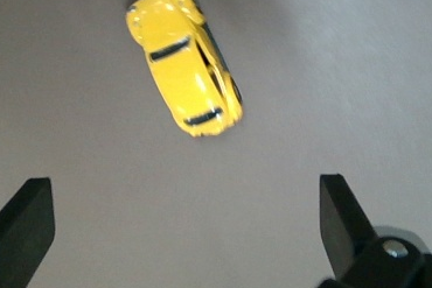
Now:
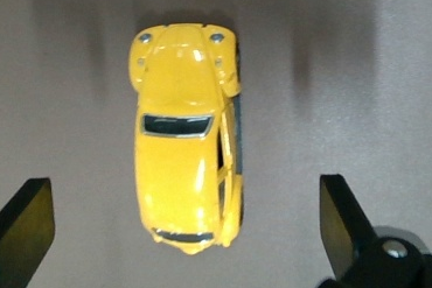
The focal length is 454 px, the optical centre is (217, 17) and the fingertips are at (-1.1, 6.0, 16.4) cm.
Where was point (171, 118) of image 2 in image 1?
[165, 47]
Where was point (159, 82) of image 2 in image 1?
[150, 30]
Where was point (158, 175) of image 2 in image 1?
[171, 81]
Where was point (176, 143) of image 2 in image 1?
[174, 58]
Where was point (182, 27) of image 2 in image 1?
out of view
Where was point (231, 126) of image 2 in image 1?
[208, 42]
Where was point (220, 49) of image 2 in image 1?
out of view
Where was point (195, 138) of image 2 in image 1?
[183, 50]
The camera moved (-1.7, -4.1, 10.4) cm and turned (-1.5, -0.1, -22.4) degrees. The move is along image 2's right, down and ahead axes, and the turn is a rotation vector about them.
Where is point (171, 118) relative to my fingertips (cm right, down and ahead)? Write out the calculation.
In image 1: (165, 47)
Lens distortion: small
With the camera's turn undone = (165, 47) rotated by (1.5, 0.1, 22.4) degrees = (161, 13)
Parallax in y = 13 - 118 = -105 px
Pixels from centre = 13 - 17 = -4 px
Depth = (focal length × move down - pixels from centre × move ahead) / parallax = (454 × (-4.1) - (-4) × 10.4) / (-105) = (-1861.4 - (-41.6)) / (-105) = -1819.8 / (-105) = 17.3 cm
Right of the camera = (x - centre x) × depth / focal length = (171 - 217) × 17.3 / 454 = -1.8 cm
Down from the camera = (y - centre y) × depth / focal length = (118 - 17) × 17.3 / 454 = 3.8 cm
Offset = (right, down, depth) - fingertips = (-1.8, 3.8, 17.3) - (-1.1, 6.0, 16.4) = (-0.7, -2.2, 0.9) cm
Would closing now pinch that exact spot? no
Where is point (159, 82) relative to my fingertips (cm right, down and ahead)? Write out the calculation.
In image 1: (150, 30)
Lens distortion: small
With the camera's turn undone = (150, 30) rotated by (1.5, 0.1, 22.4) degrees = (153, -8)
Parallax in y = -8 - 82 = -90 px
Pixels from centre = -8 - 17 = -25 px
Depth = (focal length × move down - pixels from centre × move ahead) / parallax = (454 × (-4.1) - (-25) × 10.4) / (-90) = (-1861.4 - (-260)) / (-90) = -1601.4 / (-90) = 17.8 cm
Right of the camera = (x - centre x) × depth / focal length = (159 - 217) × 17.8 / 454 = -2.3 cm
Down from the camera = (y - centre y) × depth / focal length = (82 - 17) × 17.8 / 454 = 2.5 cm
Offset = (right, down, depth) - fingertips = (-2.3, 2.5, 17.8) - (-1.1, 6.0, 16.4) = (-1.2, -3.5, 1.4) cm
Would closing now pinch that exact spot? no
